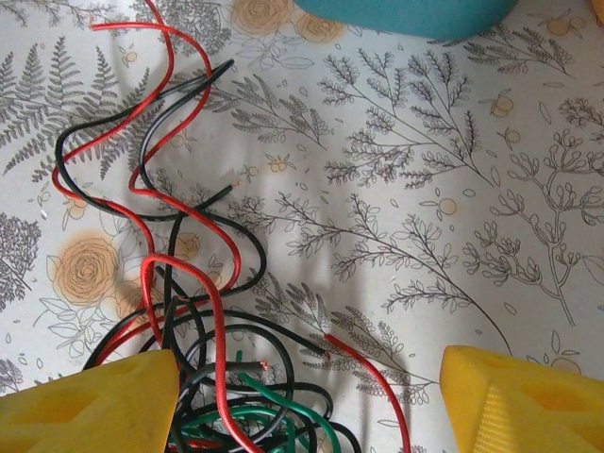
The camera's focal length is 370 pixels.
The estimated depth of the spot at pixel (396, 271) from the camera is 190 millimeters.
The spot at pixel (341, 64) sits 223 millimeters from the camera.
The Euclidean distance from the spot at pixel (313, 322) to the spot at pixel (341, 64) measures 152 millimeters.
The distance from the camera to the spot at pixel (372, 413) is 175 millimeters.
